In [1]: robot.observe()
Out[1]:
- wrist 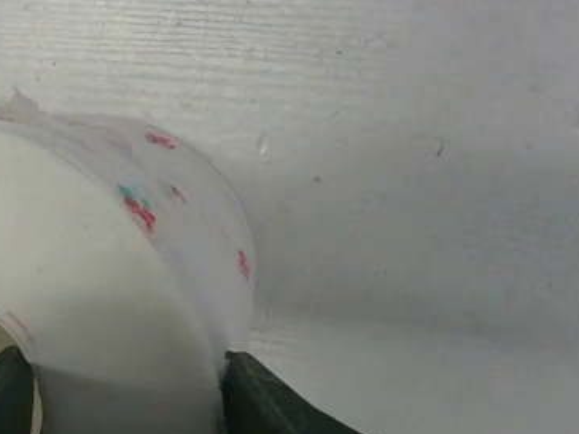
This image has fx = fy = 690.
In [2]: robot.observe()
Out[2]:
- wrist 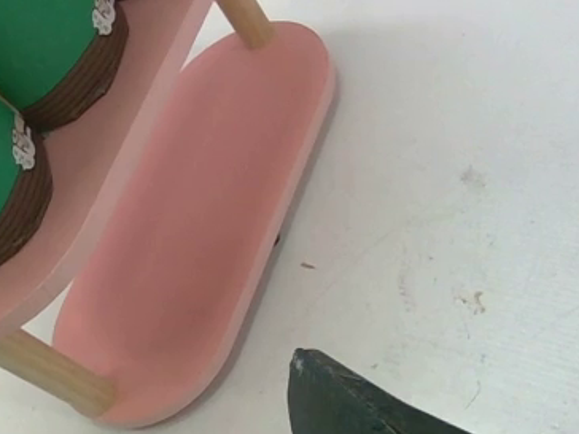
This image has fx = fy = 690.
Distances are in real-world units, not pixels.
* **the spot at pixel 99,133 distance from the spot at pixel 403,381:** 24.9 centimetres
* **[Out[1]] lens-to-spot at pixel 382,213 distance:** 23.3 centimetres
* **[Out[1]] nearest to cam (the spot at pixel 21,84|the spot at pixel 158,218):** The spot at pixel 158,218
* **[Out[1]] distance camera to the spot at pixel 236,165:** 23.2 centimetres
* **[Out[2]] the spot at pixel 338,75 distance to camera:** 63.6 centimetres
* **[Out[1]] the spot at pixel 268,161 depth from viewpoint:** 23.2 centimetres
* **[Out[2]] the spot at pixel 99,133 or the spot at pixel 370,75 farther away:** The spot at pixel 370,75
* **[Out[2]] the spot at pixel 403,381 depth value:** 46.1 centimetres
